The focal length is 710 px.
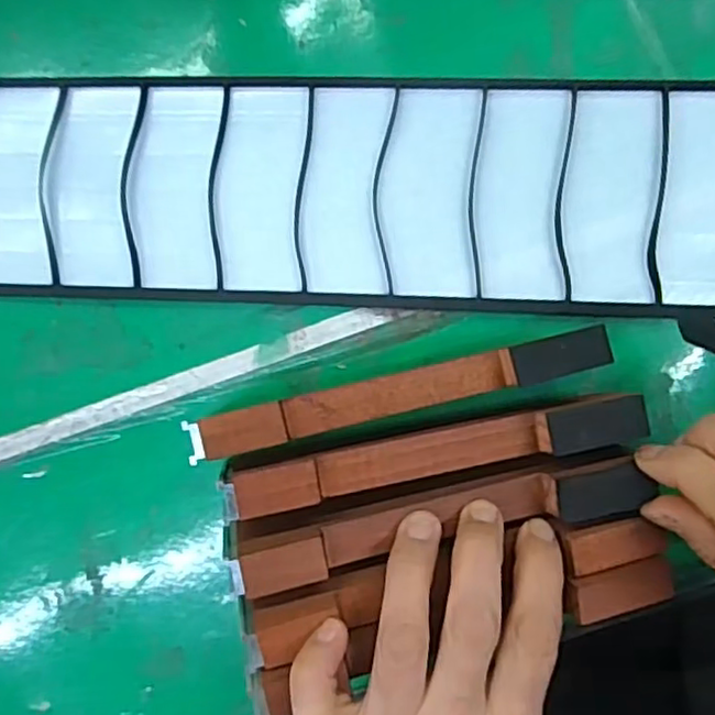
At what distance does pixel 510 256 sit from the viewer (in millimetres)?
302

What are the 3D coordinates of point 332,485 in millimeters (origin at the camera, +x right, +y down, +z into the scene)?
(-9, 44, 245)

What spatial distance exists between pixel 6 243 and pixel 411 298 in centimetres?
18.3

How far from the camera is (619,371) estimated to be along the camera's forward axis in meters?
0.301

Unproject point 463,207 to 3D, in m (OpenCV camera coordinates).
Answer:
(0.045, -0.064, 0.303)

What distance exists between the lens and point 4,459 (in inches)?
12.55

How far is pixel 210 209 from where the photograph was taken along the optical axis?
0.310 meters

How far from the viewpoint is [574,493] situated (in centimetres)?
24.9

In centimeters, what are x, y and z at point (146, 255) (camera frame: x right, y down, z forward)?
(-9.3, -4.5, 31.4)

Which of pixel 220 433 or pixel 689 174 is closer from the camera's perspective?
pixel 220 433

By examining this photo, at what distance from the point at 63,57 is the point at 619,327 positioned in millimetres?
274

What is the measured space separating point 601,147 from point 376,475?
0.169m

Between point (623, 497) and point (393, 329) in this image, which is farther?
point (393, 329)

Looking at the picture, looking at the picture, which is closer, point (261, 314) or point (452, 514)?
point (452, 514)

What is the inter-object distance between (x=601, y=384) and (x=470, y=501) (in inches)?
3.49

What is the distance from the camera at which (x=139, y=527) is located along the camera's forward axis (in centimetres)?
31.4

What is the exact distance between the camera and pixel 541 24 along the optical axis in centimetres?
30.5

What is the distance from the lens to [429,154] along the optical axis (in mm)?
303

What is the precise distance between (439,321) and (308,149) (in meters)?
0.094

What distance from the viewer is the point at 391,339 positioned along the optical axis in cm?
30.8

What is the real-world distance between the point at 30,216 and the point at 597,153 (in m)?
0.249
